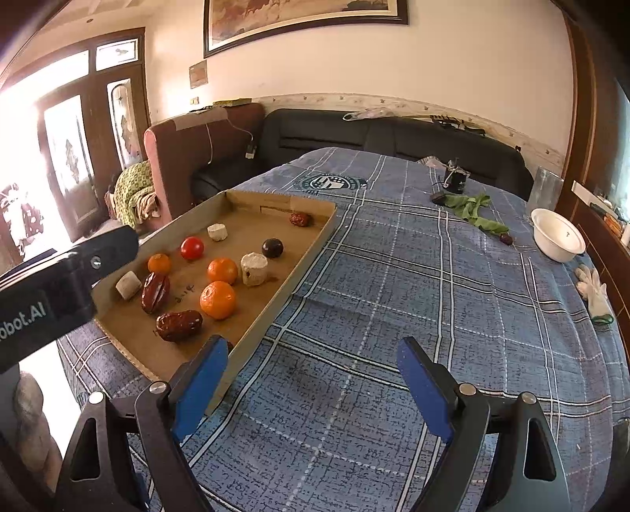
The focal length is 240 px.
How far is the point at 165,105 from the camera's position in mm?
2087

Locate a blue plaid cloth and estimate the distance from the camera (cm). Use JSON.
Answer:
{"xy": [393, 275], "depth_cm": 27.3}

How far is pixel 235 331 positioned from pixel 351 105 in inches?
66.71

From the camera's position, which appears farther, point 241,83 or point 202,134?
point 241,83

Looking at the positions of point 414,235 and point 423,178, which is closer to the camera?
point 414,235

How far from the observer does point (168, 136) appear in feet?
3.573

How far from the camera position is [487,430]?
0.166 ft

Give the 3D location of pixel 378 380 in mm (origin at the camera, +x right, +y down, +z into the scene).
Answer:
(55, 88, 177)

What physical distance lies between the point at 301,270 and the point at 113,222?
2.969m

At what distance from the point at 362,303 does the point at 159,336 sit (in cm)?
20.6

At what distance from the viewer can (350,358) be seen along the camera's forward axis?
0.194 meters

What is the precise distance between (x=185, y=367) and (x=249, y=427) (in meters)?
0.101

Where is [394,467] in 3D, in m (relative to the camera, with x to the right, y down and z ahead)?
(0.058, 0.136, 0.120)

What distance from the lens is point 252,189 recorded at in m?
0.448

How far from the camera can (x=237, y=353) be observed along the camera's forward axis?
0.521ft

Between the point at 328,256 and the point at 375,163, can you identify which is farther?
the point at 375,163

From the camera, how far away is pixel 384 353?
197mm

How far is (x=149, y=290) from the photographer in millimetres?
208
